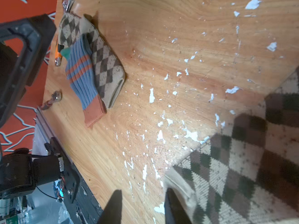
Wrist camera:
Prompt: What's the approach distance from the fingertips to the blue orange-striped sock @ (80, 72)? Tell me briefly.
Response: Roughly 26.7 centimeters.

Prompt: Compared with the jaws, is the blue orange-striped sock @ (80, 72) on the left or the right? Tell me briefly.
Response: Going by the photo, left.

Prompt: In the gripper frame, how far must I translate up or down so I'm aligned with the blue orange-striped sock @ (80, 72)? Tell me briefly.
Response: Target offset 1.0 centimeters up.

